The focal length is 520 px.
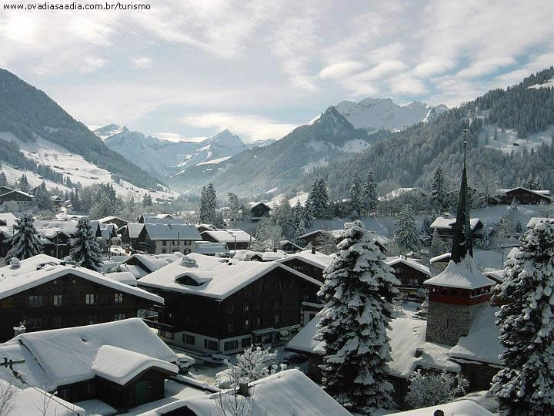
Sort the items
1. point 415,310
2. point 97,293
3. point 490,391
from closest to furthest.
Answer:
point 490,391 → point 97,293 → point 415,310

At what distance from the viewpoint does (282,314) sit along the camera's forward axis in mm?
49906

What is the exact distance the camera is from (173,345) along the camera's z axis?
4625 centimetres

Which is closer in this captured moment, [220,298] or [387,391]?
[387,391]

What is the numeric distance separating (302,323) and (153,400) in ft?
101

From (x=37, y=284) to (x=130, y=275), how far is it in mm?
19657

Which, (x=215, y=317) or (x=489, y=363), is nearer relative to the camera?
(x=489, y=363)

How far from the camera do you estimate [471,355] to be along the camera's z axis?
3369cm

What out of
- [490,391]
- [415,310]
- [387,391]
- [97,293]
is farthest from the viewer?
[415,310]

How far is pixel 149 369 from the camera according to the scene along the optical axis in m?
26.2

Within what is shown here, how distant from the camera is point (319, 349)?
120 ft

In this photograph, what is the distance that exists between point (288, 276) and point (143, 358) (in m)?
25.8

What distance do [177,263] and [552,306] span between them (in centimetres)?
3689

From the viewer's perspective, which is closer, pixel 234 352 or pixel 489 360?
pixel 489 360

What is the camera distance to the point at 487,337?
115 ft

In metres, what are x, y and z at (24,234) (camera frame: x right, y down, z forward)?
(-31.58, 3.32, 65.00)

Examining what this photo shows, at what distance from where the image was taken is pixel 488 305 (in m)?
38.2

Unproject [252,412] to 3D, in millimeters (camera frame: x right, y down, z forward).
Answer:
(-873, 7356, 18734)

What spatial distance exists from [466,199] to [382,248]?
10608 mm

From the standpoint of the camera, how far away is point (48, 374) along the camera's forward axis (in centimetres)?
2514

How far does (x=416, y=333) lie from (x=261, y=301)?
1484 cm

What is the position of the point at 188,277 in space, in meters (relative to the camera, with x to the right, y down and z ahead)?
(-7.91, 6.25, 46.72)

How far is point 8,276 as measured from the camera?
43.2m
